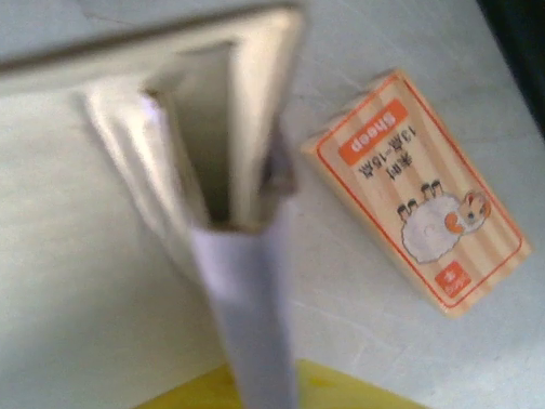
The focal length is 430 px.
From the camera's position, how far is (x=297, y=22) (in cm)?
10.6

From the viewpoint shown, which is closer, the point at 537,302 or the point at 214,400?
the point at 214,400

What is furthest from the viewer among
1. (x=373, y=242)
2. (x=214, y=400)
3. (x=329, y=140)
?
(x=373, y=242)

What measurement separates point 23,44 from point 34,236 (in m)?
0.05

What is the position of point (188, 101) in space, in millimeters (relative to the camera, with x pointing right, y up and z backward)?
(-21, 26, -107)

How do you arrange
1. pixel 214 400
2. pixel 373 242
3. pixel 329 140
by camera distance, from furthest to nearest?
pixel 373 242, pixel 329 140, pixel 214 400

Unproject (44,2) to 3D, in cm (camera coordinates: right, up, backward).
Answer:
(-5.2, 4.6, -9.8)

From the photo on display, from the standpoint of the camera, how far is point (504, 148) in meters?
0.12

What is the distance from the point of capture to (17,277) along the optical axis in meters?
0.11

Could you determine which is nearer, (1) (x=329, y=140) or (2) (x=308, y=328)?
(1) (x=329, y=140)

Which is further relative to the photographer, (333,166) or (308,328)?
(308,328)

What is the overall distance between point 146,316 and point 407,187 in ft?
0.25

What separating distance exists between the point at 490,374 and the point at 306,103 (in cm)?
10.2

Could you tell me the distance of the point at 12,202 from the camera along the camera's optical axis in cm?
10.4

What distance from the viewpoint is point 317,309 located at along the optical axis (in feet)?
0.39

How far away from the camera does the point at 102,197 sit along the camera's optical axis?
4.20 inches

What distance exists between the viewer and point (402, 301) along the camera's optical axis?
0.401 feet

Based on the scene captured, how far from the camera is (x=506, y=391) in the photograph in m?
0.13

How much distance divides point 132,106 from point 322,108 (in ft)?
0.16

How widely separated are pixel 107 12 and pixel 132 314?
0.07 m

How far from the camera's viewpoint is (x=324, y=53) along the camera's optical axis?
0.11 m

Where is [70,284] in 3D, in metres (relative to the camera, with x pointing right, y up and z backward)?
(-0.052, -0.021, -0.109)
